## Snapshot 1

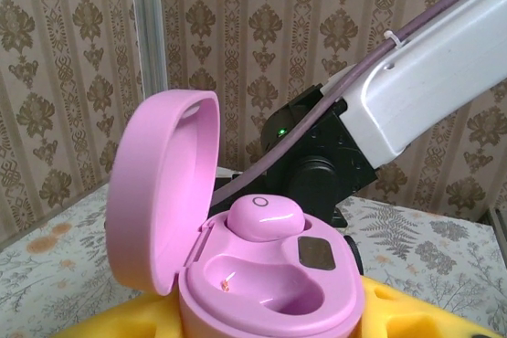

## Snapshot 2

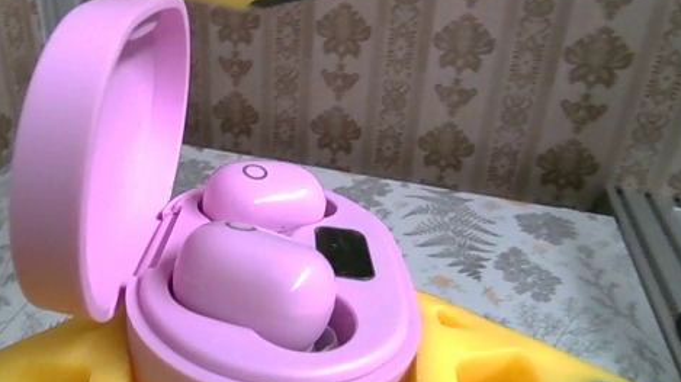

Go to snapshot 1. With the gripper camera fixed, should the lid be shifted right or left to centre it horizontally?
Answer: right
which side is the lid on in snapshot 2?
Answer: left
